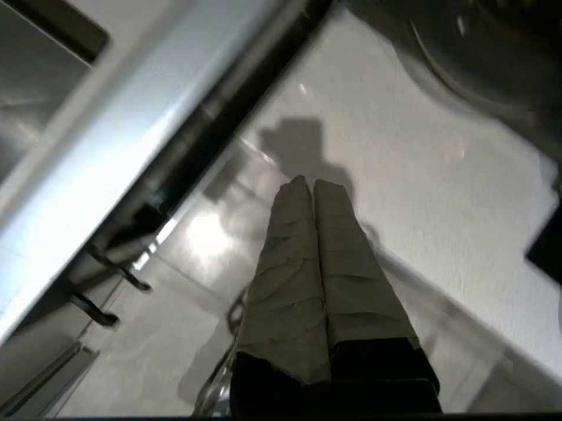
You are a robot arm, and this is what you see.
700 mm: is the point at x=23, y=313 farther than that from the camera?
A) No B) Yes

A

Could you tell me how far apart the point at x=5, y=311 and the point at x=487, y=171 really are?
A) 1104 mm B) 614 mm

B

Could you estimate how far the point at x=487, y=171 is from the camera?
A) 1020 mm B) 513 mm

B

Estimate how far from the lens the point at x=308, y=162 is.
A) 280 mm B) 482 mm

B

